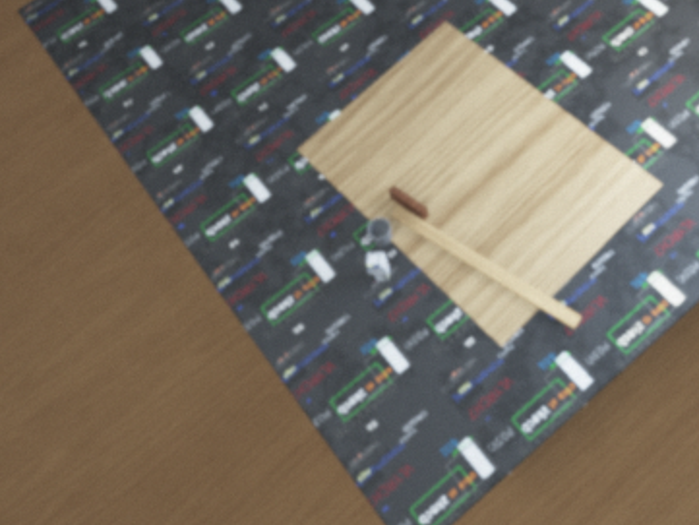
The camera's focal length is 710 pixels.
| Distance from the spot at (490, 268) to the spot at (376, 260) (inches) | 6in |
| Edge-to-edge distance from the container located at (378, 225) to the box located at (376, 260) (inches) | 1in |
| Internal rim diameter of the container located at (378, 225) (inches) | 1in |
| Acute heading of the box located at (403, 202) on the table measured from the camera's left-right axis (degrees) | 40 deg |
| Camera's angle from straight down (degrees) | 22 deg |
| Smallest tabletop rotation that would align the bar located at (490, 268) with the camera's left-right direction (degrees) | 37 deg |
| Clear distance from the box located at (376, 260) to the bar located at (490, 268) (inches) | 2in |
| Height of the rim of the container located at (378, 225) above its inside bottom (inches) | 1in |
